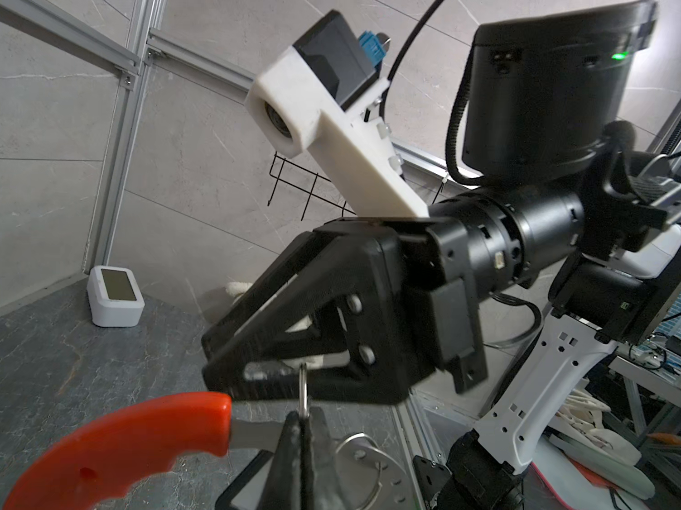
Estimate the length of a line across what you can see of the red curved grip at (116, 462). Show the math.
Actual span ≈ 2.4 cm
Opposite edges: (95, 420), (129, 488)
Span in pixels = sqrt((129 - 95)^2 + (488 - 420)^2) = 76 px
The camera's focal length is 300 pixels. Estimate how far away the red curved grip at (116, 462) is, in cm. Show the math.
Distance = focal length * actual span / span in pixels = 300 * 2.4 / 76 = 9.5 cm
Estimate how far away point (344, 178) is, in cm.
12.8
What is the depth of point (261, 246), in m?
0.705
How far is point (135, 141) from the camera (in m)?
0.658
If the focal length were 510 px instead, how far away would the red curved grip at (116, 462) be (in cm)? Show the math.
Distance = focal length * actual span / span in pixels = 510 * 2.4 / 76 = 16.1 cm
